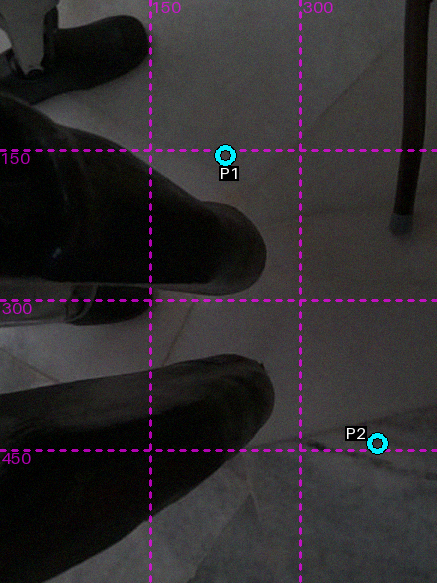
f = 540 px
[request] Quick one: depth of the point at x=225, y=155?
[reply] 66.3 cm.
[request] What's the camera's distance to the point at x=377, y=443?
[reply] 64.8 cm.
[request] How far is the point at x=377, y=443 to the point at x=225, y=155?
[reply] 39.8 cm.
